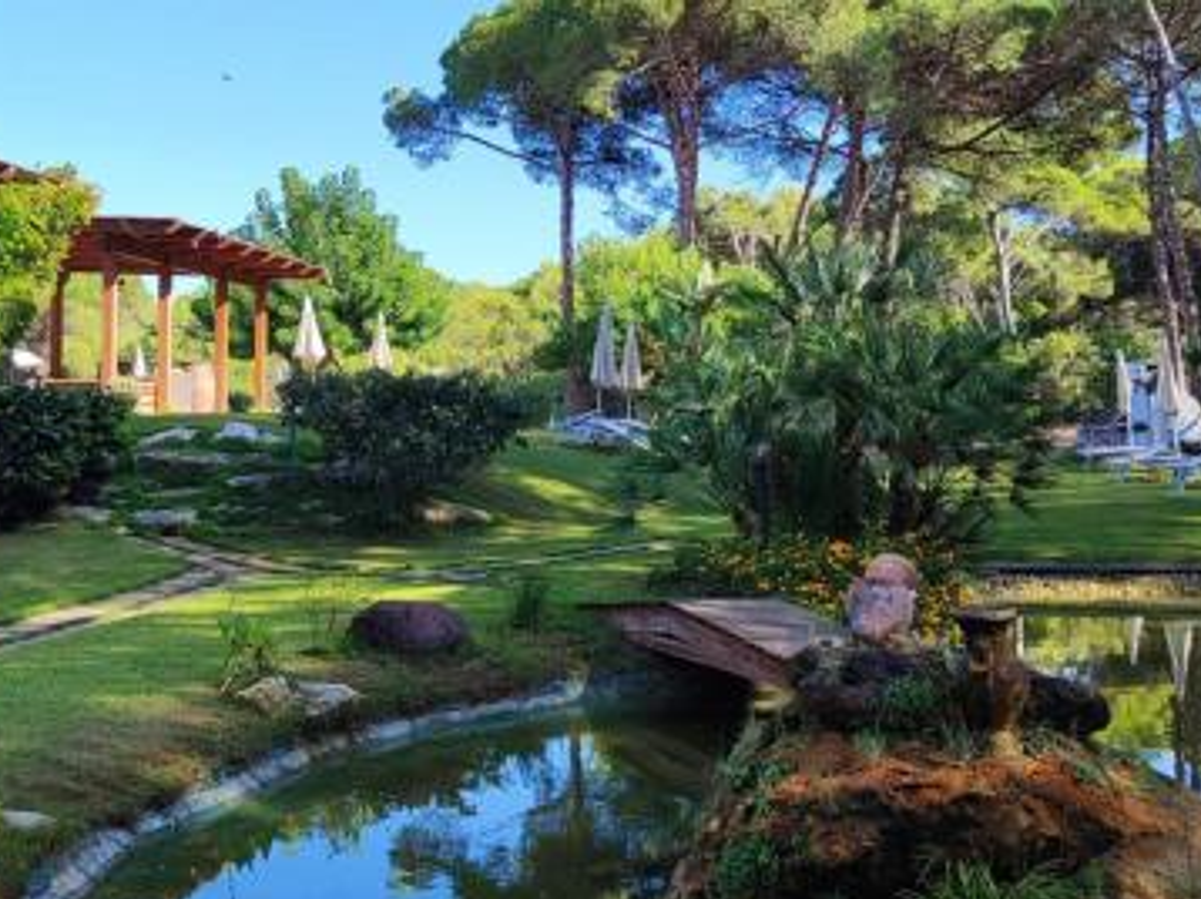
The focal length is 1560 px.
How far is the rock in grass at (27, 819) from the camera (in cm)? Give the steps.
Opposite edges: (1, 817), (55, 823)
Actual size ≈ 19.6 cm
Size in pixels = √((55 − 1)² + (823 − 817)²) = 54 px
Depth = focal length × actual size ÷ size in pixels = 1560 × 19.6 ÷ 54 = 566.2 cm
